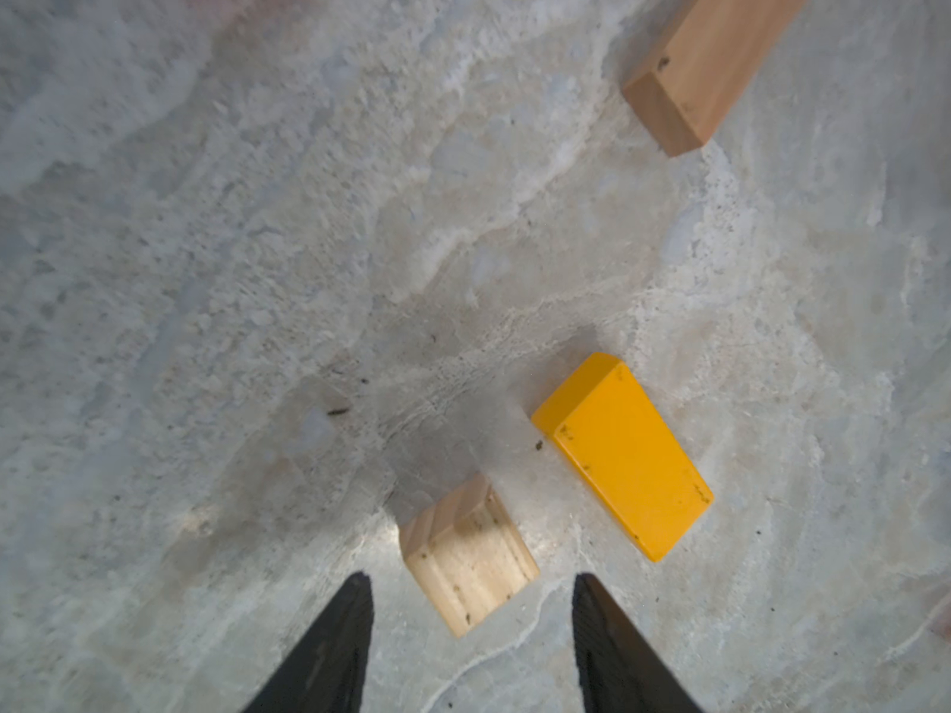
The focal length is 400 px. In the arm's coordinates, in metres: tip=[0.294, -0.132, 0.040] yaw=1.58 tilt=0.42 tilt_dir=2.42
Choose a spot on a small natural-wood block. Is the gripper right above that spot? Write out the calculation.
Small natural-wood block: at (468, 554)
Spot straight below the gripper: (462, 558)
Error right in the picture ≈ 0.002 m
Error up in the picture ≈ 0.001 m
Picture right, in the arm's axes = (cos(yaw), sin(yaw)) = (cos(1.58), sin(1.58)) = (-0.009, 1.000)
Picture up, in the arm's axes = (-sin(yaw), cos(yaw)) = (-1.000, -0.009)
Move = error right × picture right + error up × picture up = 0.002 × (-0.009, 1.000) + 0.001 × (-1.000, -0.009) = (-0.001, 0.002) m
Target = tip + move = (0.294, -0.132) + (-0.001, 0.002) = (0.293, -0.130) m
Distance to move = √((-0.001)² + 0.002²) = 0.002 m
Lined up (within 0.02 m)? 0.002 < 0.02, so yes
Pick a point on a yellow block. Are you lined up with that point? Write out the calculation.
Yellow block: at (622, 454)
Spot straight below the gripper: (462, 558)
Error right in the picture ≈ 0.047 m
Error up in the picture ≈ 0.023 m
Picture right, in the arm's axes = (cos(yaw), sin(yaw)) = (cos(1.58), sin(1.58)) = (-0.009, 1.000)
Picture up, in the arm's axes = (-sin(yaw), cos(yaw)) = (-1.000, -0.009)
Move = error right × picture right + error up × picture up = 0.047 × (-0.009, 1.000) + 0.023 × (-1.000, -0.009) = (-0.023, 0.047) m
Target = tip + move = (0.294, -0.132) + (-0.023, 0.047) = (0.271, -0.085) m
Distance to move = √((-0.023)² + 0.047²) = 0.052 m
Lined up (within 0.02 m)? 0.052 ≥ 0.02, so no
